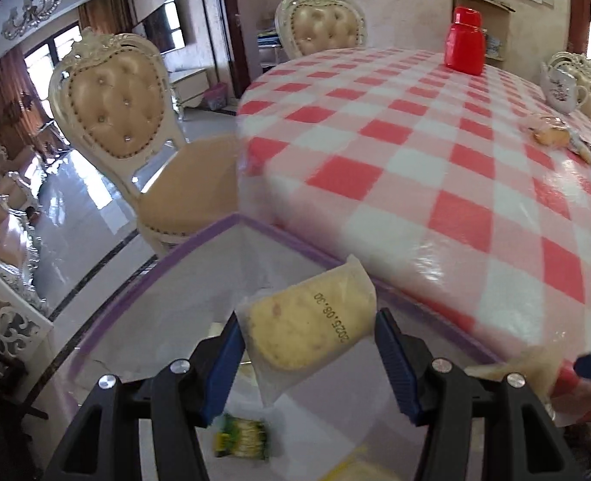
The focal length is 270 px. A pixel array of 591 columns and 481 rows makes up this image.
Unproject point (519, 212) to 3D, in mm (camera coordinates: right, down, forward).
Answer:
(213, -29, 188)

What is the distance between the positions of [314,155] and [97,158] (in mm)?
728

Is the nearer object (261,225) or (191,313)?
(261,225)

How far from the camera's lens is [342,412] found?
0.693ft

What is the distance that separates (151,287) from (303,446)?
0.203m

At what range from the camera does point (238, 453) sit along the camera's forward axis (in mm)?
181

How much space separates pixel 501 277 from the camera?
0.490 feet

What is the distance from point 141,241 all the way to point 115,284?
1.003 ft

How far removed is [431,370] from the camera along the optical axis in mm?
70

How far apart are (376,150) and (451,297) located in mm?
179

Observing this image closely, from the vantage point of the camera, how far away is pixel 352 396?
219 millimetres

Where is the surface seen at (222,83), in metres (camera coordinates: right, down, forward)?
(-0.817, -1.719, 2.480)

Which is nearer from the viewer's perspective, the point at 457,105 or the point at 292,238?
the point at 292,238

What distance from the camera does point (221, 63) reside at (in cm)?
228.3

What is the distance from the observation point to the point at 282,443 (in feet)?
0.649

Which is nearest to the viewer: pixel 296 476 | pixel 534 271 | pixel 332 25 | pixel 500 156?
pixel 534 271

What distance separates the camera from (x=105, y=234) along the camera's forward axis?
148.4cm

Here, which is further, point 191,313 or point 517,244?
point 191,313

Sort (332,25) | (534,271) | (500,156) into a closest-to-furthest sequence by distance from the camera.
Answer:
1. (534,271)
2. (500,156)
3. (332,25)

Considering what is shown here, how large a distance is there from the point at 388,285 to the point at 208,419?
0.467 feet

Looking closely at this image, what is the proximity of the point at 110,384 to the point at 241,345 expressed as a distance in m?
0.058

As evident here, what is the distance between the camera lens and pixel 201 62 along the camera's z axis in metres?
2.463

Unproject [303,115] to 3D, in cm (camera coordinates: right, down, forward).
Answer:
(0.9, -17.7, 34.8)
